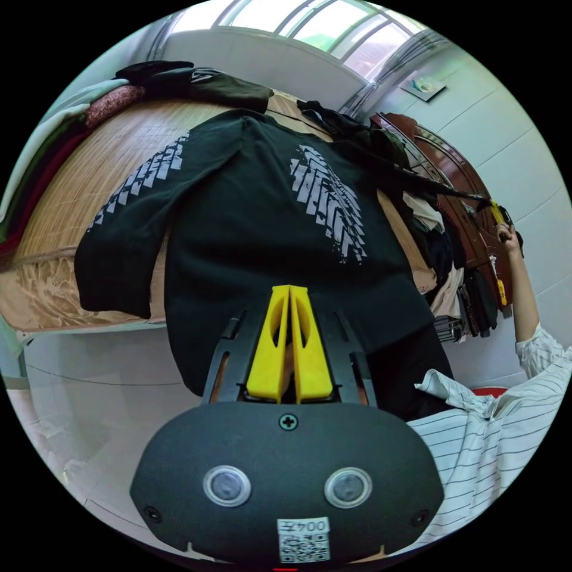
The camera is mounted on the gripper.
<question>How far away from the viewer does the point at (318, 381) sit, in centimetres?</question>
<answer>That's 6.5 cm.</answer>
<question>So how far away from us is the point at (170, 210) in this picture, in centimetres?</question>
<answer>Somewhere near 16.2 cm.</answer>
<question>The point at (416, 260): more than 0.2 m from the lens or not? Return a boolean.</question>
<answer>true</answer>
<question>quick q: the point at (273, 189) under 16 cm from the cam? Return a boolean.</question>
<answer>false</answer>
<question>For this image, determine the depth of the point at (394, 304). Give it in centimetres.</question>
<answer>Somewhere near 32.6 cm.</answer>
